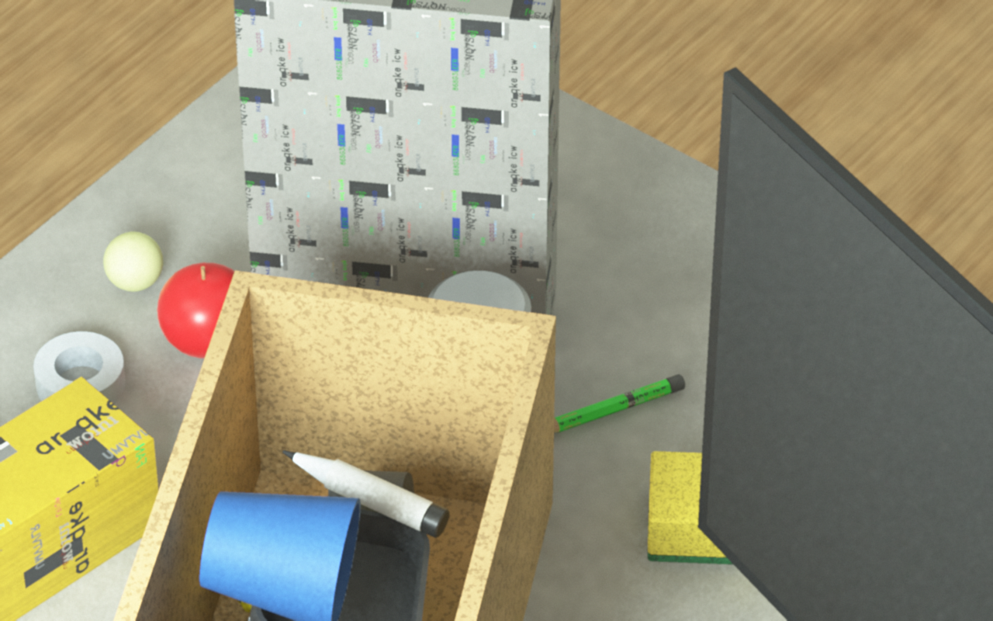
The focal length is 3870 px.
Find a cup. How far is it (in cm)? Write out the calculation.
Pixel: (281, 552)
Opposite edges: (271, 611), (286, 494)
Apparent size = √((286 - 271)² + (611 - 494)²) = 118 px
Real size ≈ 6.7 cm
Depth = focal length · real size / apparent size = 3870 · 6.7 / 118 = 219.7 cm
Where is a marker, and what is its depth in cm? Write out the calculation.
Pixel: (375, 493)
Opposite edges: (282, 451), (445, 525)
Apparent size = √((445 - 282)² + (525 - 451)²) = 179 px
Real size ≈ 11.2 cm
Depth = focal length · real size / apparent size = 3870 · 11.2 / 179 = 242.1 cm
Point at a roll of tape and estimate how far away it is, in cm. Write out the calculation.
Pixel: (80, 355)
Opposite edges: (34, 365), (123, 368)
Apparent size = √((123 - 34)² + (368 - 365)²) = 89 px
Real size ≈ 5.8 cm
Depth = focal length · real size / apparent size = 3870 · 5.8 / 89 = 252.2 cm
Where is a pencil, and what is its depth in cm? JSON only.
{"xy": [619, 403], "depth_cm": 251.5}
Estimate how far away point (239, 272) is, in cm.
237.1
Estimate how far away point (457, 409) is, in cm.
240.4
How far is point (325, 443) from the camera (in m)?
2.45
